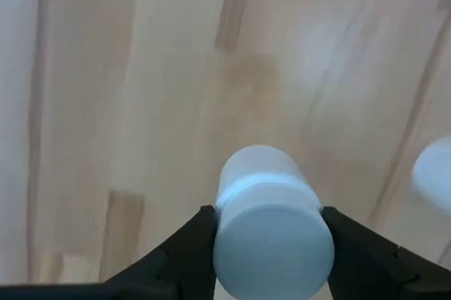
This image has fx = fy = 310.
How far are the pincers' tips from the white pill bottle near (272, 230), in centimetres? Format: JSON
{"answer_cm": 2.2}
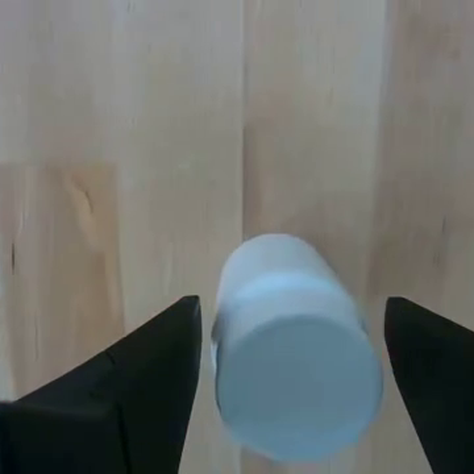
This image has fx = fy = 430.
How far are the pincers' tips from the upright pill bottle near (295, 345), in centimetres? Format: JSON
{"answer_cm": 2.0}
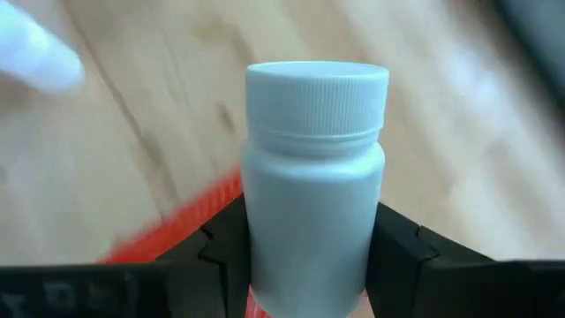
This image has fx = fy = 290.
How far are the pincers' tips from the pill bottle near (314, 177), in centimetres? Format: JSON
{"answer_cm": 4.9}
